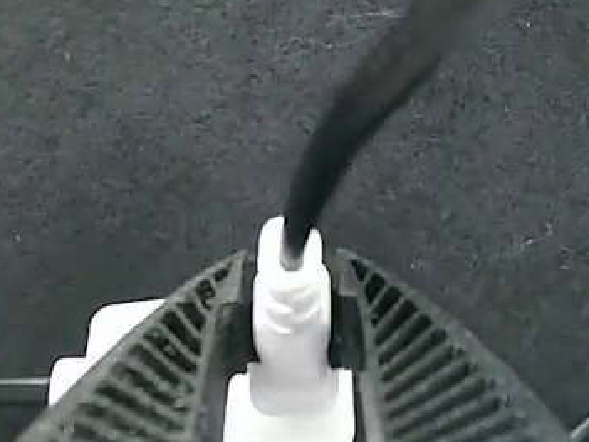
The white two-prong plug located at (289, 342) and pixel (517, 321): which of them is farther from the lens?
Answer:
Of the white two-prong plug located at (289, 342) and pixel (517, 321), the one sitting further away is pixel (517, 321).
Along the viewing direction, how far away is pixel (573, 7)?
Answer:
Relative to the camera, pixel (573, 7) sits at a depth of 18.6 cm.
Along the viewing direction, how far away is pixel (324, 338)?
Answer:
From the look of it, pixel (324, 338) is 12.2 cm from the camera.
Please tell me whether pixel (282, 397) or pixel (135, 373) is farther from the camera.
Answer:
Checking pixel (282, 397) against pixel (135, 373), the farther from the camera turns out to be pixel (282, 397).
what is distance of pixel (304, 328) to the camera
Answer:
Relative to the camera, pixel (304, 328) sits at a depth of 11.8 cm.
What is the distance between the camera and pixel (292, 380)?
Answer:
Pixel (292, 380) is at a depth of 12.6 cm.
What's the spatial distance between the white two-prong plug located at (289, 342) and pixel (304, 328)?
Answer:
Straight-line distance, the white two-prong plug located at (289, 342) to pixel (304, 328): 0.3 cm.
